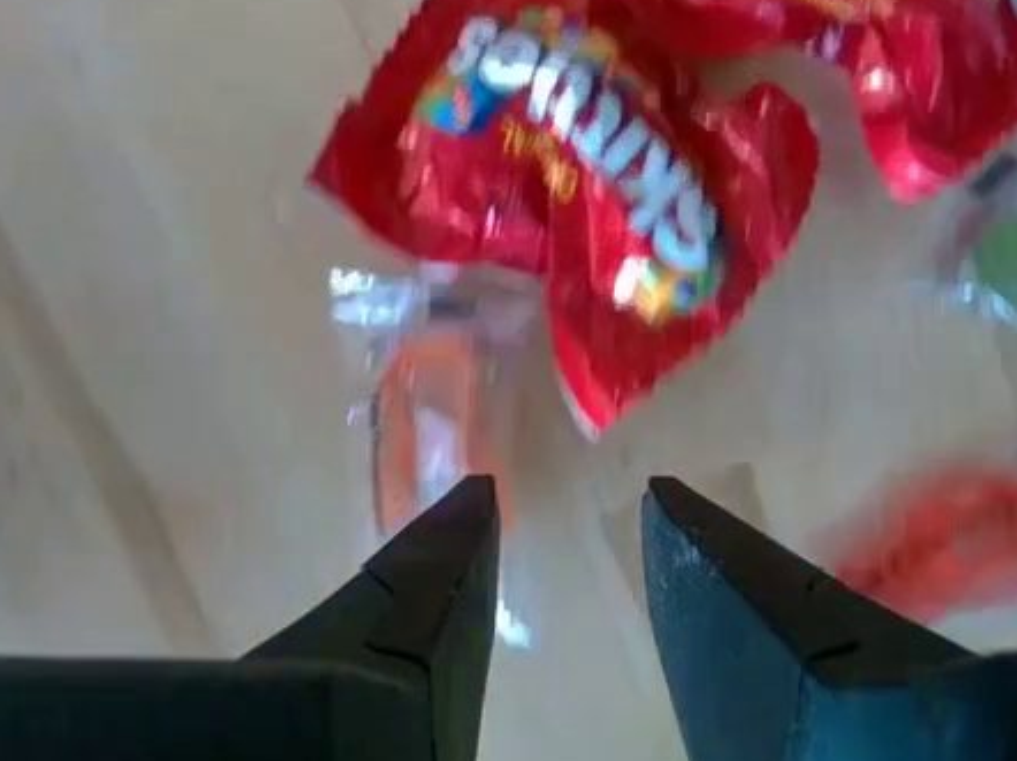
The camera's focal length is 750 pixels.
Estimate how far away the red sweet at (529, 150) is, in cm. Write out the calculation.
Physical size ≈ 7.2 cm
Edges: (390, 50), (745, 305)
Size in pixels = √((745 − 390)² + (305 − 50)²) = 437 px
Depth = focal length × physical size / size in pixels = 750 × 7.2 / 437 = 12.4 cm
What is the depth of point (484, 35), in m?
0.12
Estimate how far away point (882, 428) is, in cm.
14.3
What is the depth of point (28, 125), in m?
0.14
